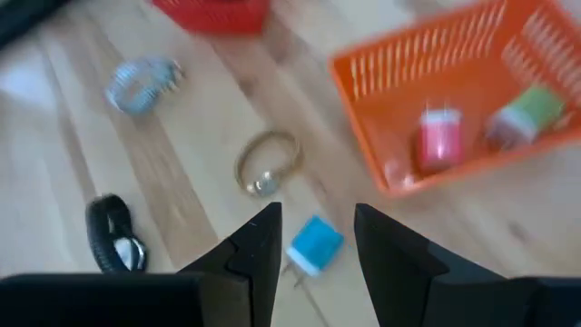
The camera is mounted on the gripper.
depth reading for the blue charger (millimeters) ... 202
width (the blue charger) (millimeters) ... 30
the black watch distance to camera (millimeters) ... 252
